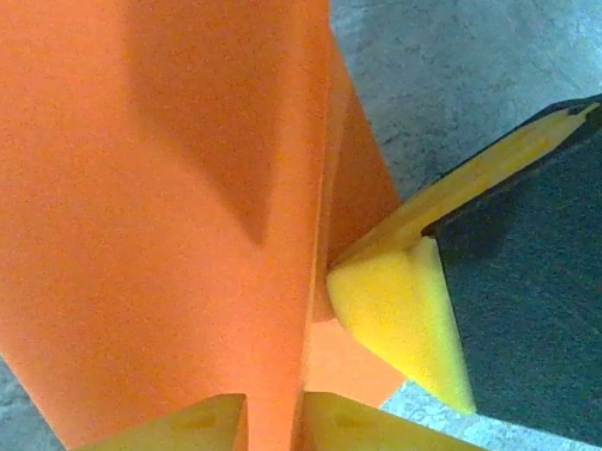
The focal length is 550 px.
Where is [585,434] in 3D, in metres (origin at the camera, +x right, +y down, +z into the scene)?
(0.049, 0.036, 0.098)

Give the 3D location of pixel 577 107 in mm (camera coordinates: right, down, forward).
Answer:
(55, -24, 112)

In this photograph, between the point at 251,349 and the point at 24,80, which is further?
the point at 251,349

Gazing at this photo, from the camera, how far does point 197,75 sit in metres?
0.111

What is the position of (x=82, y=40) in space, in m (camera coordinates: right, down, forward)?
(-0.040, -0.034, 0.097)

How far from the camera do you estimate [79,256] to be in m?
0.099

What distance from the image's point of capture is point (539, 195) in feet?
0.294

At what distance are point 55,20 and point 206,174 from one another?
0.040 m

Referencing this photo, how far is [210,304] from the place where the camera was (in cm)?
11.6

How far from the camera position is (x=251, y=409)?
4.84 inches

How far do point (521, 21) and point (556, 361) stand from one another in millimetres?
116

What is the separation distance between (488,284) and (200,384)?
0.200ft

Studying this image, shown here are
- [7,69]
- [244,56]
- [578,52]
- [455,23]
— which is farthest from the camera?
[578,52]

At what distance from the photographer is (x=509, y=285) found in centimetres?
9.5

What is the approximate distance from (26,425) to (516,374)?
3.44 inches

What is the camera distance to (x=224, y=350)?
0.118 m

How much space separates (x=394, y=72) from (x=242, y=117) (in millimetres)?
47

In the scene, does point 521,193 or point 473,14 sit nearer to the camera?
point 521,193

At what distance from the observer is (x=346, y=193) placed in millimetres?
135

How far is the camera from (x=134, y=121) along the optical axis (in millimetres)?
104

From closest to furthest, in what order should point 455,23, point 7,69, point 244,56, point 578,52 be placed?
point 7,69 → point 244,56 → point 455,23 → point 578,52

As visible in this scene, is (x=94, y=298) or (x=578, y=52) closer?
(x=94, y=298)
